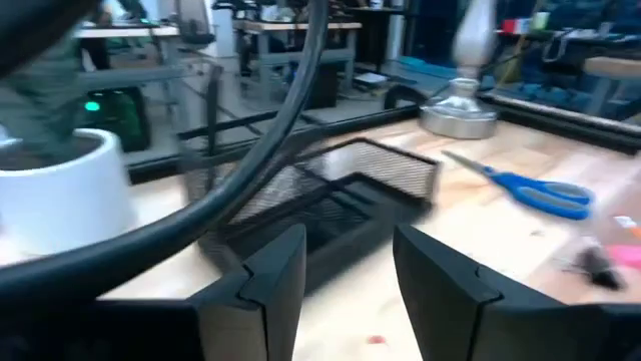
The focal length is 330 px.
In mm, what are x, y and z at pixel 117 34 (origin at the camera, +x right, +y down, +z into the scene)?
(-1507, -1099, 2358)

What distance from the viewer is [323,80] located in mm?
3470

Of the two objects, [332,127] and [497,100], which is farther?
[497,100]

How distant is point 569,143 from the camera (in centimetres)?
56.6

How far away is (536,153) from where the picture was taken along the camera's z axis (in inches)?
20.50

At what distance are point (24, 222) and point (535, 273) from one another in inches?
16.02

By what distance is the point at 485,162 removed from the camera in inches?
18.76

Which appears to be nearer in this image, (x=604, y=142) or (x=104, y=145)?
(x=104, y=145)

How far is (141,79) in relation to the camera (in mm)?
2455

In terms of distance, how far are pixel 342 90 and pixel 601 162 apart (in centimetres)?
341.2

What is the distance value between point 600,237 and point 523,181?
0.336 feet

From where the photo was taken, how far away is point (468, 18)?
0.494 metres

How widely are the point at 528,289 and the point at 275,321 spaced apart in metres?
0.050

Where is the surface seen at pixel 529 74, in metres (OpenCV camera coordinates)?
(1.970, -1.042, 3.057)

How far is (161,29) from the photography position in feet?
8.058

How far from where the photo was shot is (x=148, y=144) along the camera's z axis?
2524 millimetres

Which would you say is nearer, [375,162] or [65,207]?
[65,207]

